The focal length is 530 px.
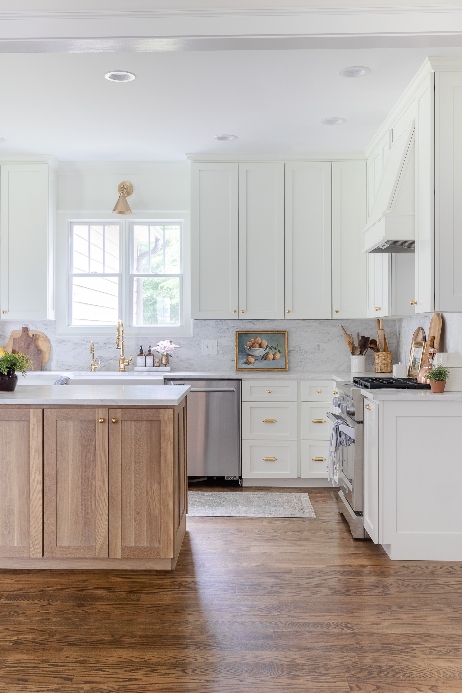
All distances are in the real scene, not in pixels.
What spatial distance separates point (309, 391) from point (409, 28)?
8.97 feet

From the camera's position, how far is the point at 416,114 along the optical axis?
324 centimetres

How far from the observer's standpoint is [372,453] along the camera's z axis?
3086 mm

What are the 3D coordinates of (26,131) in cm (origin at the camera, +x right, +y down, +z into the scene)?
(-162, -170, 422)

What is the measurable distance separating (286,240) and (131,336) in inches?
68.0

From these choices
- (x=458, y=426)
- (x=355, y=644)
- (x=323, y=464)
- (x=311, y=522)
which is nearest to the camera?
(x=355, y=644)

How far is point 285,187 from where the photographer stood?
464 centimetres

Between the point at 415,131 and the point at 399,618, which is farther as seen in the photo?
the point at 415,131

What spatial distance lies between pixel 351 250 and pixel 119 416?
9.09ft

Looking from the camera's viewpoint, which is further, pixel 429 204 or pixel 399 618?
pixel 429 204

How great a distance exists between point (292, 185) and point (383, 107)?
1.10 metres

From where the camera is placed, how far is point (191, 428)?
4453mm

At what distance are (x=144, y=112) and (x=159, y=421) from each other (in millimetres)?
2342

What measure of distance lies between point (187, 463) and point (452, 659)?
2193 millimetres

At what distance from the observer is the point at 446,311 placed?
294cm

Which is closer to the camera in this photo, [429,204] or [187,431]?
[429,204]

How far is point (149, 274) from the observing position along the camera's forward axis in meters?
5.17

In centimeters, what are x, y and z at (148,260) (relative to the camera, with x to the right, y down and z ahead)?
(-80, -83, 518)

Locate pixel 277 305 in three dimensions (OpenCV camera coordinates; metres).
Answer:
(0.40, -0.36, 4.68)

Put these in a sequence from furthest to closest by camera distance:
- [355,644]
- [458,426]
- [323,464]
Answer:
1. [323,464]
2. [458,426]
3. [355,644]

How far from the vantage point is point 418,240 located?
3.21m

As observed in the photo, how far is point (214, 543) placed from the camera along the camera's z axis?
3236 mm

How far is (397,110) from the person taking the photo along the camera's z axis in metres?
3.63
